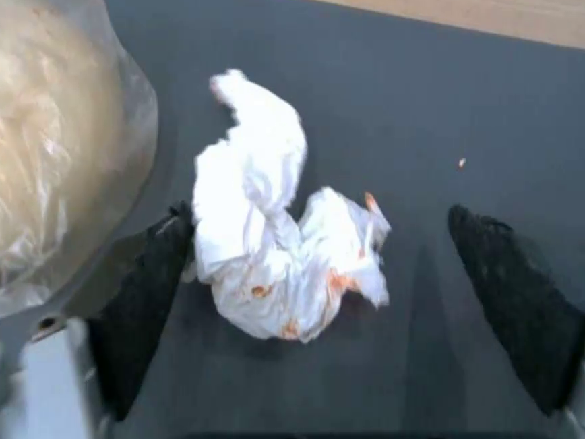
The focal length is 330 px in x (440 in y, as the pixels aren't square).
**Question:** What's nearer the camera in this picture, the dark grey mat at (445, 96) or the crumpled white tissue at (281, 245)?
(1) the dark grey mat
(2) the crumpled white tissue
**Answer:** 2

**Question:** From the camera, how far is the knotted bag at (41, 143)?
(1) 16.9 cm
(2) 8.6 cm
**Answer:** 2

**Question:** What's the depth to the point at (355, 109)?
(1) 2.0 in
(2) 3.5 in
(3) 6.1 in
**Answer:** 3

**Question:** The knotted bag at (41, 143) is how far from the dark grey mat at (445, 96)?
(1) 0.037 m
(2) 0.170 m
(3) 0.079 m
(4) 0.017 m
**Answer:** 2

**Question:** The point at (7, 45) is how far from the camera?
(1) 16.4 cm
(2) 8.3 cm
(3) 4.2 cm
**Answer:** 2

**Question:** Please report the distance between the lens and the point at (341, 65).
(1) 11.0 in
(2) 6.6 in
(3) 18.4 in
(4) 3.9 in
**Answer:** 2

